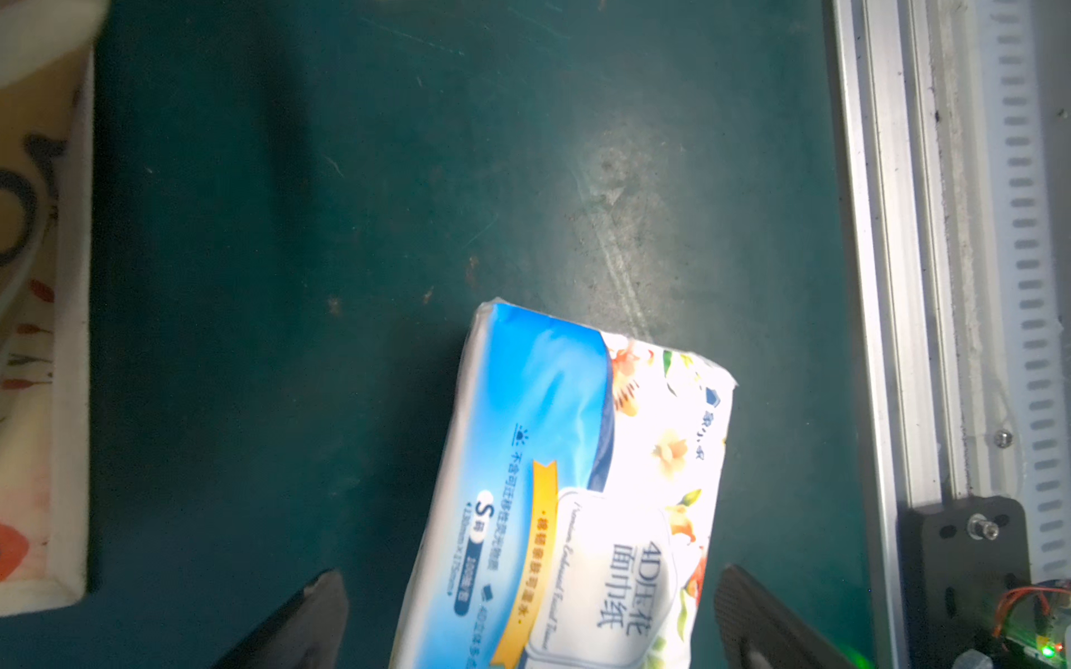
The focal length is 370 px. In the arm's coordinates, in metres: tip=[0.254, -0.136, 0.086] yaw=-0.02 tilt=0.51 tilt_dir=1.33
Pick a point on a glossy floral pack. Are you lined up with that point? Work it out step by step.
Glossy floral pack: pixel (559, 567)
Going straight down, the gripper lands at: (529, 555)
Error right in the image: about 0.009 m
Error up in the image: about -0.004 m
Image right, in the arm's axes = (cos(yaw), sin(yaw)) = (cos(-0.02), sin(-0.02)) = (1.000, -0.020)
Image up, in the arm's axes = (-sin(yaw), cos(yaw)) = (0.020, 1.000)
Move = error right * image right + error up * image up = 0.009 * (1.000, -0.020) + (-0.004) * (0.020, 1.000) = (0.009, -0.004) m
New position = tip + move = (0.254, -0.136) + (0.009, -0.004) = (0.263, -0.140) m
Length of the move = sqrt(0.009^2 + (-0.004)^2) = 0.010 m
Lined up (within 0.02 m)? 0.010 < 0.02, so yes
